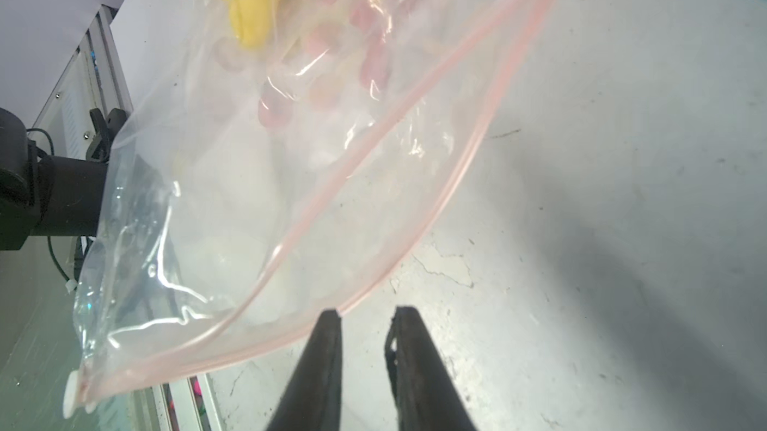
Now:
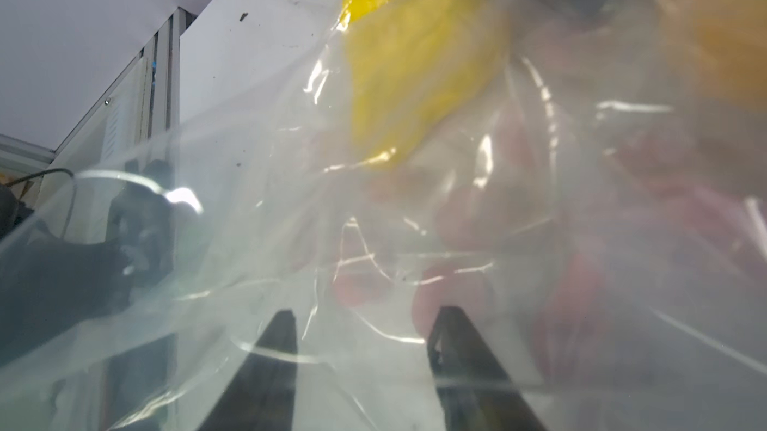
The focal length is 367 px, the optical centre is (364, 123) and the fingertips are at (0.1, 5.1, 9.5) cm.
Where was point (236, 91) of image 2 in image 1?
[164, 44]
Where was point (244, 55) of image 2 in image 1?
[165, 18]
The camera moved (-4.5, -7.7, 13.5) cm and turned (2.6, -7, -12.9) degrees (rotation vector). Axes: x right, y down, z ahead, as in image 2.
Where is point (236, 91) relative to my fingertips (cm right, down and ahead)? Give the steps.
Match in image 1: (164, 44)
Lens distortion: small, but non-square pixels can throw off triangulation
Depth ≈ 27.9 cm
Right of the camera ≈ -9.7 cm
Down from the camera ≈ -2.2 cm
Offset = (right, down, depth) − fingertips = (-9.7, -2.2, 27.9) − (0.1, 5.1, 9.5) = (-9.8, -7.3, 18.4) cm
Between the fingers? no
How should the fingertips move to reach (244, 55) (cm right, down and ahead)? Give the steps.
Match in image 1: (165, 18)
Lens distortion: small, but non-square pixels can throw off triangulation
Depth ≈ 29.6 cm
Right of the camera ≈ -9.7 cm
Down from the camera ≈ -5.1 cm
Offset = (right, down, depth) − fingertips = (-9.7, -5.1, 29.6) − (0.1, 5.1, 9.5) = (-9.8, -10.2, 20.1) cm
Between the fingers? no
